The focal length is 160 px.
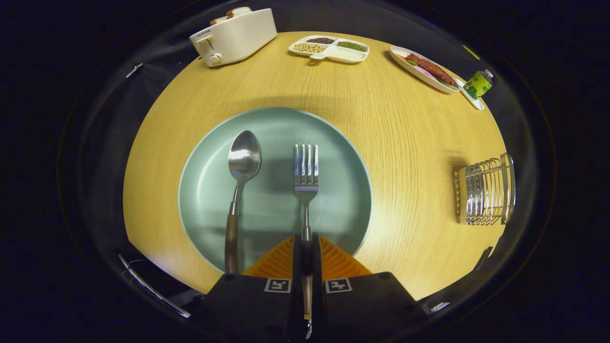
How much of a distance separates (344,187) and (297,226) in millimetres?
65

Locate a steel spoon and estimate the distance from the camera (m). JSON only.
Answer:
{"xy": [242, 165], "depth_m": 0.157}

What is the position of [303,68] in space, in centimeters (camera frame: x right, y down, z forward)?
(-0.8, -21.8, 20.7)

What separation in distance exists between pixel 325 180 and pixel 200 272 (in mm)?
236

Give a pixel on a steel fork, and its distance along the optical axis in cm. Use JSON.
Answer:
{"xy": [305, 176], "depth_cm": 15.5}

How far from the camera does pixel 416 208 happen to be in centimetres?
15.7

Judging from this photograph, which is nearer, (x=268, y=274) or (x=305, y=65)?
(x=268, y=274)

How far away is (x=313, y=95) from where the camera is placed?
191mm

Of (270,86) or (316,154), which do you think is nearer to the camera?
(316,154)

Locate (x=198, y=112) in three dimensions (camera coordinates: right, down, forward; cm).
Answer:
(-18.8, -12.7, 19.5)

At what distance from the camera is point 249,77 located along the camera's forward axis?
0.679 ft

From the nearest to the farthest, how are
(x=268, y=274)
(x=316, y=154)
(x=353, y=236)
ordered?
(x=268, y=274) < (x=353, y=236) < (x=316, y=154)

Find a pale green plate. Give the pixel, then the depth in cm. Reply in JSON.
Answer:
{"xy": [334, 143], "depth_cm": 15.6}

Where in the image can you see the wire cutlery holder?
(486, 190)

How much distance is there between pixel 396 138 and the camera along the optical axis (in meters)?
0.175

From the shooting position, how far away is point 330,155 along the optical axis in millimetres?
160

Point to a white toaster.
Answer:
(234,38)

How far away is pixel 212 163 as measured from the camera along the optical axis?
0.159 meters

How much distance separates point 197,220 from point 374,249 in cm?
21.1

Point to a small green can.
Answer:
(477, 84)

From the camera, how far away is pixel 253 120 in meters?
0.158

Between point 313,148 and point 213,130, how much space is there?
0.383 ft

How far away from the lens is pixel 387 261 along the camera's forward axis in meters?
0.147
